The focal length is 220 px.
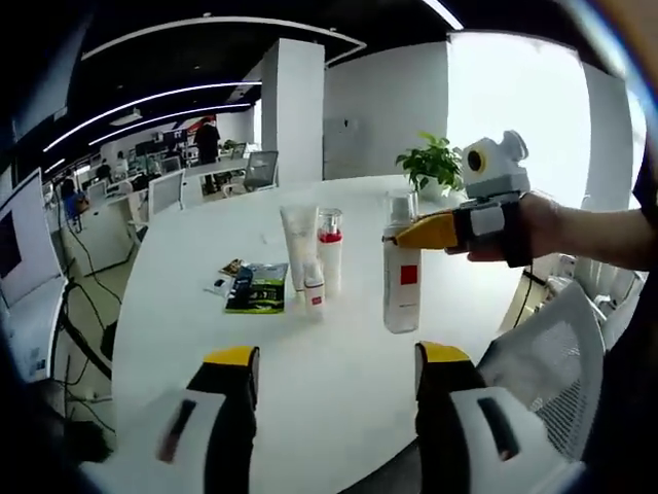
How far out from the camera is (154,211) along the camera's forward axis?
125.9cm

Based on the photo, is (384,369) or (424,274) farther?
(424,274)

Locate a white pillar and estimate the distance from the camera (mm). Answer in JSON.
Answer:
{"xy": [293, 107], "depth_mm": 2444}

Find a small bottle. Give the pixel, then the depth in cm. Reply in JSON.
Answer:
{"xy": [314, 289], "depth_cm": 31.9}

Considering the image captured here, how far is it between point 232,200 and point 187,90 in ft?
15.845

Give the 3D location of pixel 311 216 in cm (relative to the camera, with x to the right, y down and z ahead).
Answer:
(-3.3, -4.7, 32.8)

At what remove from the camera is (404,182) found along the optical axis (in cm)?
136.7

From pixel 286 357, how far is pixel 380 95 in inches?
131.91

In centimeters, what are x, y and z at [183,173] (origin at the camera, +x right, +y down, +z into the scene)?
(-127.4, -62.9, 145.2)

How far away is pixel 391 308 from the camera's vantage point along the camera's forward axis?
0.550ft

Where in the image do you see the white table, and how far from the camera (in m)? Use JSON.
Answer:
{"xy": [340, 396], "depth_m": 0.238}

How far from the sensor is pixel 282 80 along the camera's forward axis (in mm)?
2171

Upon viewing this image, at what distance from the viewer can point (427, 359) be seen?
8.3cm

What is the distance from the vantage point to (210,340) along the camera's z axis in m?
0.301

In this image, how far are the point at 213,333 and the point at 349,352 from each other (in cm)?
23.2

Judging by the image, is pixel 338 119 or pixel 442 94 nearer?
pixel 442 94

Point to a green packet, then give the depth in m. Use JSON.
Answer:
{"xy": [258, 287], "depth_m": 0.422}

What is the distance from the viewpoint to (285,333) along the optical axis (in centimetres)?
33.1

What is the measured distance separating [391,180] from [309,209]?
4.045 feet

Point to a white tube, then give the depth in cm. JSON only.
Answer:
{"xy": [299, 247], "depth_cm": 33.8}

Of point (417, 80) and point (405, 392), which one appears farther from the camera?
point (417, 80)

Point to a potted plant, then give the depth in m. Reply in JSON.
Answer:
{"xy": [431, 165], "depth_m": 0.913}

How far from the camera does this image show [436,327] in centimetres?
33.6
